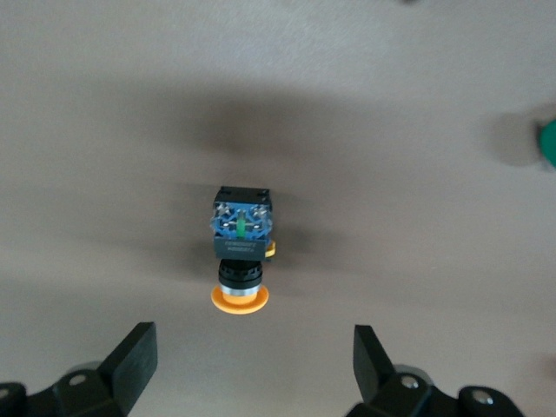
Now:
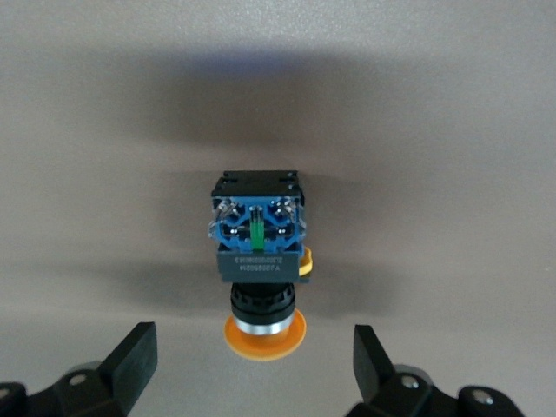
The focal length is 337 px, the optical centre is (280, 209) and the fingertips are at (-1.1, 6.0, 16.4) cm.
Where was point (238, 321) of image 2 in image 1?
[222, 286]
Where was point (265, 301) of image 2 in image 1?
[242, 273]
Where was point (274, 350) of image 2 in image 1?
[246, 307]
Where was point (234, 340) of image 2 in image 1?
[218, 299]
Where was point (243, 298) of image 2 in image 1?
[228, 270]
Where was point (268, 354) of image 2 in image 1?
[242, 310]
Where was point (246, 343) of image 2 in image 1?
[226, 302]
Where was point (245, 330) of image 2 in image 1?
[227, 292]
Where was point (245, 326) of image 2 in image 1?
[227, 289]
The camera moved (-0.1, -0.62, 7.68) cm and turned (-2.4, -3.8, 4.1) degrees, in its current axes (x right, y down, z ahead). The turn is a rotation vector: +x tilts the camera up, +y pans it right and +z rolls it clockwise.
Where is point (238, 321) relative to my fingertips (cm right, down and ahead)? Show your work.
Match in image 1: (222, 286)
Lens distortion: small
Corrected for the turn = (222, 286) rotated by (2.4, 3.8, -4.1) degrees = (250, 274)
Parallax in y = 274 - 321 = -47 px
Pixels from centre = 274 - 209 = 65 px
Depth = (focal length * move down - pixels from centre * move ahead) / parallax = (337 * (-0.62) - 65 * 7.68) / (-47) = (-208.94 - 499.2) / (-47) = -708.14 / (-47) = 15.1 cm
Right of the camera = (x - centre x) * depth / focal length = (238 - 280) * 15.1 / 337 = -1.9 cm
Down from the camera = (y - centre y) * depth / focal length = (321 - 209) * 15.1 / 337 = 5.0 cm
Offset = (right, down, depth) - fingertips = (-1.9, 5.0, 15.1) - (-1.1, 6.0, 16.4) = (-0.8, -1.0, -1.3) cm
Between the fingers? maybe
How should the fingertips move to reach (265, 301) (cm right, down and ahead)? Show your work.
Match in image 1: (242, 273)
Lens distortion: small
Corrected for the turn = (242, 273) rotated by (2.4, 3.8, -4.1) degrees = (269, 260)
Parallax in y = 260 - 301 = -41 px
Pixels from centre = 260 - 209 = 51 px
Depth = (focal length * move down - pixels from centre * move ahead) / parallax = (337 * (-0.62) - 51 * 7.68) / (-41) = (-208.94 - 391.68) / (-41) = -600.62 / (-41) = 14.6 cm
Right of the camera = (x - centre x) * depth / focal length = (265 - 280) * 14.6 / 337 = -0.6 cm
Down from the camera = (y - centre y) * depth / focal length = (301 - 209) * 14.6 / 337 = 4.0 cm
Offset = (right, down, depth) - fingertips = (-0.6, 4.0, 14.6) - (-1.1, 6.0, 16.4) = (0.5, -2.0, -1.8) cm
Between the fingers? no
